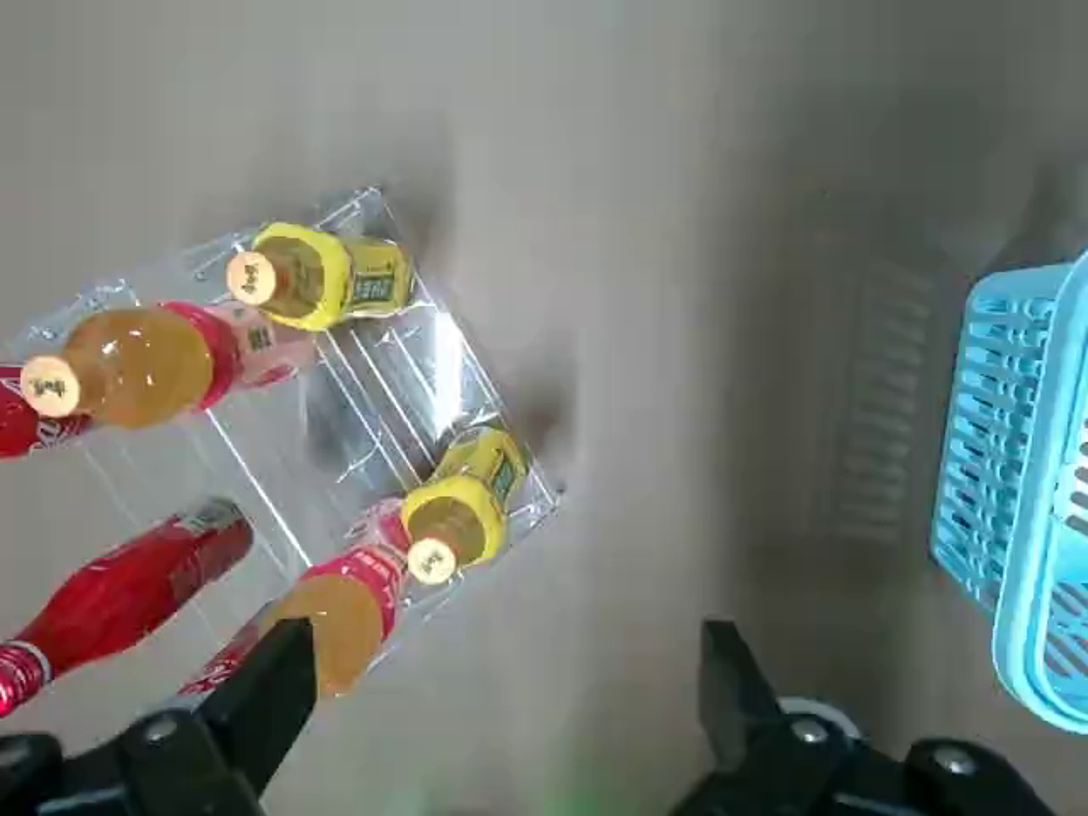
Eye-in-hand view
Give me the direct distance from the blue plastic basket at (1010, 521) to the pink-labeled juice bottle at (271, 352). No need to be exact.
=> I'd say 52 centimeters.
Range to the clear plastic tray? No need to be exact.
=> The clear plastic tray sits about 59 centimeters away.
